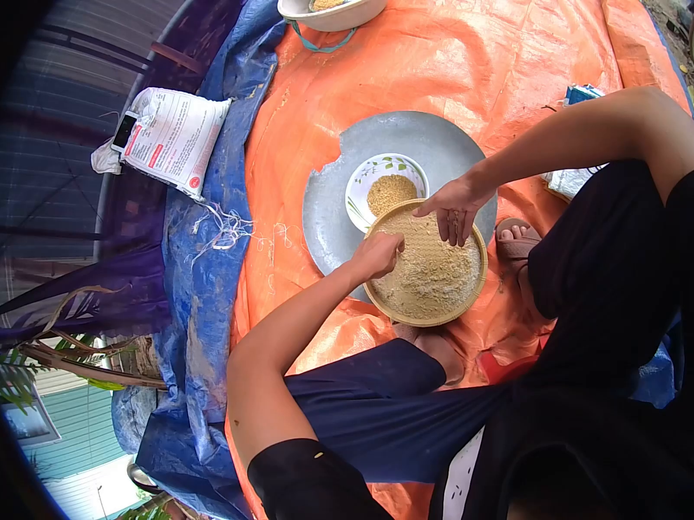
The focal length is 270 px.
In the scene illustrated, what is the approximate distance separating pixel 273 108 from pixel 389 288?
75.0 centimetres

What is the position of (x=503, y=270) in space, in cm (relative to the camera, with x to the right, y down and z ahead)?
(36.7, 2.8, 55.0)

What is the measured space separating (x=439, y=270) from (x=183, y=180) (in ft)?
3.149

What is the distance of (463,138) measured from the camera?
537 mm

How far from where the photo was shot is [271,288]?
864 mm

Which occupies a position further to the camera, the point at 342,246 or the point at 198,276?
the point at 198,276

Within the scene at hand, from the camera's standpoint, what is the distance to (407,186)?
627mm

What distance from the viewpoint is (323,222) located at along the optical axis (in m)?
0.725

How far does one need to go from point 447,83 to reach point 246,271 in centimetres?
87.2

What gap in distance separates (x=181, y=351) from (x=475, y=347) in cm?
113.7

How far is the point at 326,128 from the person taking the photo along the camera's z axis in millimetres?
718

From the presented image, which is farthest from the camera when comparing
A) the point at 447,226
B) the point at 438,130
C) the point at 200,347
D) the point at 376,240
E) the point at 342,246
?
the point at 200,347

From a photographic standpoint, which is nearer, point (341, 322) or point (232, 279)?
point (341, 322)

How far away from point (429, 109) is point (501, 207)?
331mm

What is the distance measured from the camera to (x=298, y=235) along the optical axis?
2.482 ft

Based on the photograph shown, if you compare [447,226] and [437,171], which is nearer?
[447,226]

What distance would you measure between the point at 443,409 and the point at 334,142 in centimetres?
69.1

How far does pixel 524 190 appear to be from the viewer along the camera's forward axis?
0.508 meters

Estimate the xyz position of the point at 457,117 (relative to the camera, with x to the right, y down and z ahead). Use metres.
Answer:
(0.274, -0.368, 0.572)

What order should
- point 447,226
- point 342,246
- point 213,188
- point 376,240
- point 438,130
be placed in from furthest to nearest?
point 213,188 → point 342,246 → point 438,130 → point 376,240 → point 447,226

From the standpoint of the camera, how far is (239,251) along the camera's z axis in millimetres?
870

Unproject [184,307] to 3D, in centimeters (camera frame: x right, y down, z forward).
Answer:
(-69.4, 20.0, 96.6)

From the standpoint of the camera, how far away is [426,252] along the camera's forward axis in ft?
1.807
